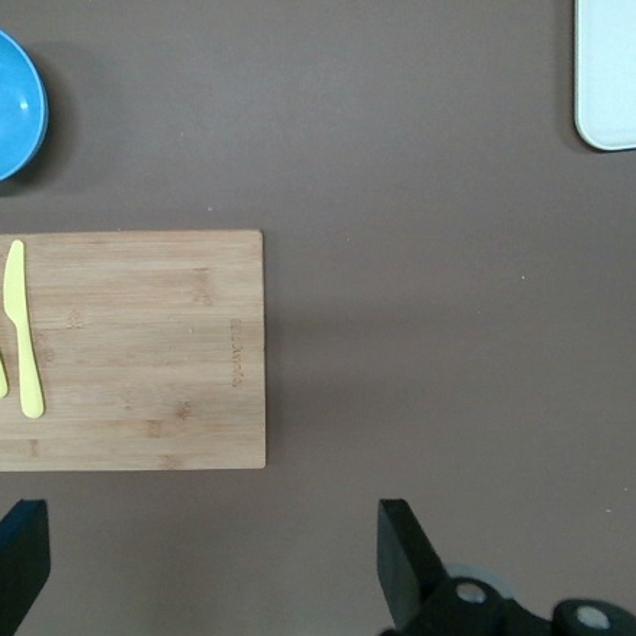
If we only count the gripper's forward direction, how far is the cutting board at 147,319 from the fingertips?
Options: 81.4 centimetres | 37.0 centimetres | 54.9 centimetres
37.0 centimetres
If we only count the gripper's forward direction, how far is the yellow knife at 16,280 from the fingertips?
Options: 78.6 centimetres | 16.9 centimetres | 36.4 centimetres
36.4 centimetres
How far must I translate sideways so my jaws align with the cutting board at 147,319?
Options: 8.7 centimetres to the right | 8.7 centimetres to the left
8.7 centimetres to the left
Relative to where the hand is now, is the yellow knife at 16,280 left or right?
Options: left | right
left
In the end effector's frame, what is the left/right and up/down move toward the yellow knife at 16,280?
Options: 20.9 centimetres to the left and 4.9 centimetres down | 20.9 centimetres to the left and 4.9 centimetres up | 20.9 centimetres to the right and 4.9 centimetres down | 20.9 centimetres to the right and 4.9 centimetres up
20.9 centimetres to the left and 4.9 centimetres up
